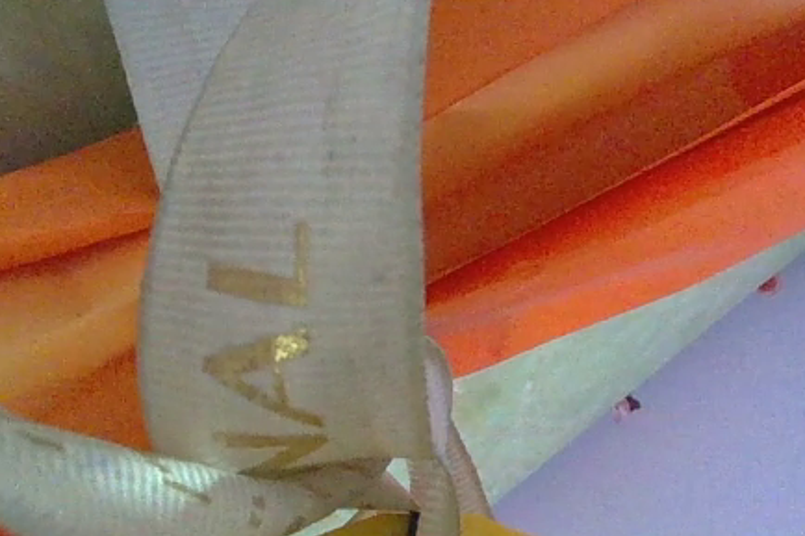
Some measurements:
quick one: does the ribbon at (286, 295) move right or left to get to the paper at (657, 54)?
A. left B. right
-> B
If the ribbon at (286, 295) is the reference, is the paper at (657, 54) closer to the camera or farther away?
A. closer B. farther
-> B
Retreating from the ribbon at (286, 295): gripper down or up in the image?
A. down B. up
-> A
